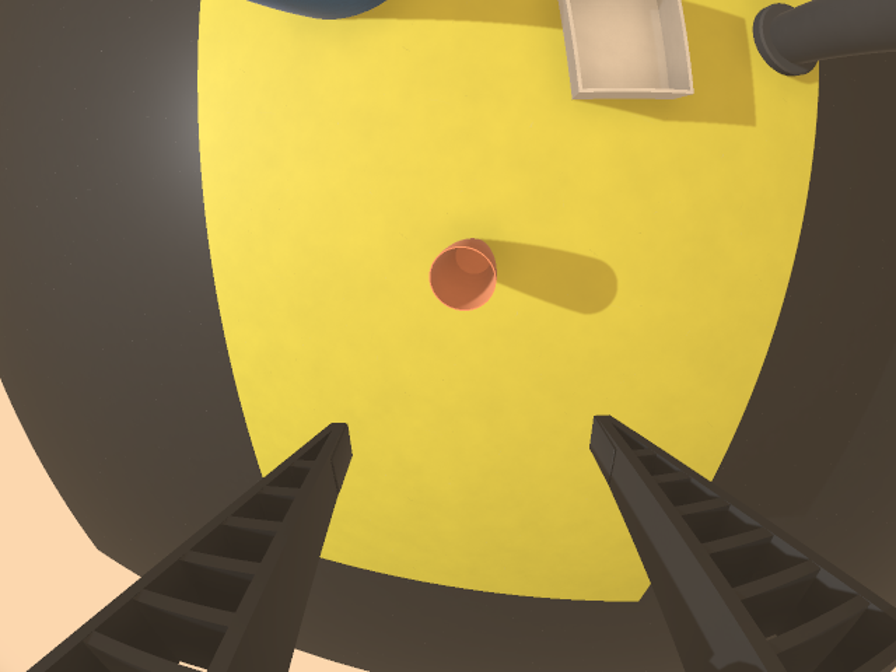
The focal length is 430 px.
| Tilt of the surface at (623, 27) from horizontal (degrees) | 0° |
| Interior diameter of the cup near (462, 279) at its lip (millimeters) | 64 mm |
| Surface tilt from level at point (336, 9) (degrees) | 85° |
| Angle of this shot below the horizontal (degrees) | 62° |
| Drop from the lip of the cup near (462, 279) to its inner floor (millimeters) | 85 mm |
